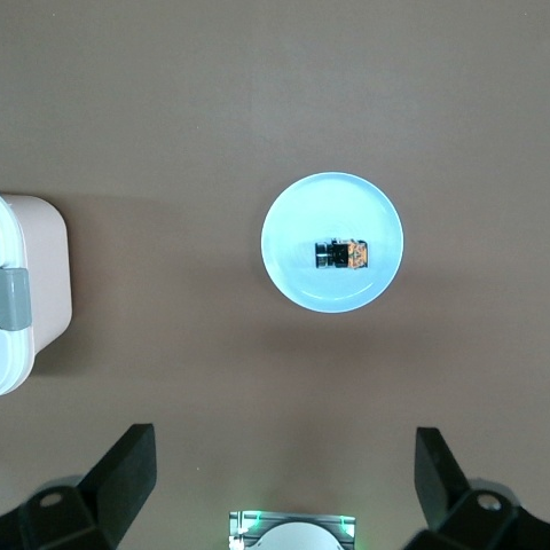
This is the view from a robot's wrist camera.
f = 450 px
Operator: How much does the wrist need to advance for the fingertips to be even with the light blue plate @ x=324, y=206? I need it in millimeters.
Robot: Approximately 436 mm.
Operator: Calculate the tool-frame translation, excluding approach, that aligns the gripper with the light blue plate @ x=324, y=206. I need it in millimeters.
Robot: Right by 23 mm / up by 102 mm.
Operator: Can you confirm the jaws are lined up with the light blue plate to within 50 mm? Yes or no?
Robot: No.
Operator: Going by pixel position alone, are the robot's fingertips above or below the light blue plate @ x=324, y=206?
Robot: Below.
